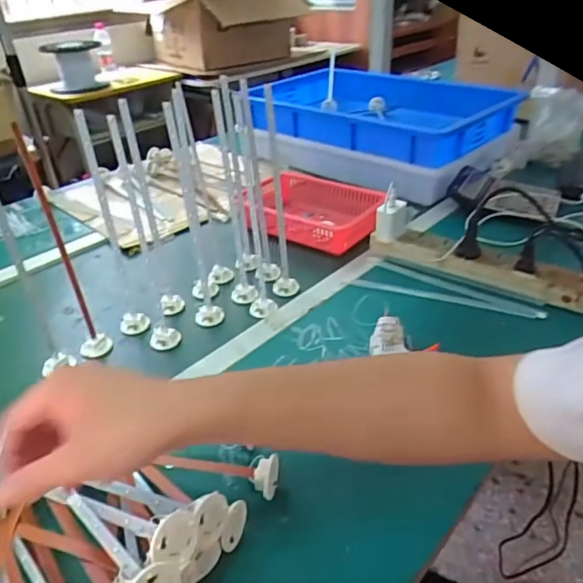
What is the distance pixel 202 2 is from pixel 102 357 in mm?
2141

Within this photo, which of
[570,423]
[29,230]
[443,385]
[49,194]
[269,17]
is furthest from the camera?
[269,17]

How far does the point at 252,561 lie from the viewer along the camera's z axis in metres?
0.43

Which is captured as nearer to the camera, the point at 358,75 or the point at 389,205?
the point at 389,205

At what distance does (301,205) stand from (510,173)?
0.47 m

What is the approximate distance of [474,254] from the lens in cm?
75.5

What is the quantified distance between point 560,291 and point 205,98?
2183mm

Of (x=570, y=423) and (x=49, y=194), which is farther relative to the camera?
(x=49, y=194)

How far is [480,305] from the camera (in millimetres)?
707

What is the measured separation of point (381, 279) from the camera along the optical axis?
77.4cm

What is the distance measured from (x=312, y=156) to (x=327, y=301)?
1.604 ft

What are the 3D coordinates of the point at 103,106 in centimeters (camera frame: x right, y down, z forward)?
(-84.9, -83.4, 234.4)

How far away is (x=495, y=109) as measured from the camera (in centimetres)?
102.0

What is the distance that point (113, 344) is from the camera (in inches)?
27.25

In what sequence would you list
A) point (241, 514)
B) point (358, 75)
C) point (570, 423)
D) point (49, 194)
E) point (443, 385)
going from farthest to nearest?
point (358, 75), point (49, 194), point (241, 514), point (443, 385), point (570, 423)

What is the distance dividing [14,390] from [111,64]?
220.5cm

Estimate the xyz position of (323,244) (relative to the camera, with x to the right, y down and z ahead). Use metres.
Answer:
(0.053, -0.078, 0.874)

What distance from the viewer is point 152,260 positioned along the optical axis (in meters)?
0.89

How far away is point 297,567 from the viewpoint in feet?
1.41

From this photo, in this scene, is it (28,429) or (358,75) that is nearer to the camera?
(28,429)

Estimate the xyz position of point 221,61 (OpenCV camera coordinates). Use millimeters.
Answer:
(-320, -1050, 2374)

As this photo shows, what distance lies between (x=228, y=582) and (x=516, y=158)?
104.8 centimetres

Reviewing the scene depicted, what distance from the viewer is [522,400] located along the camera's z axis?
1.092 ft
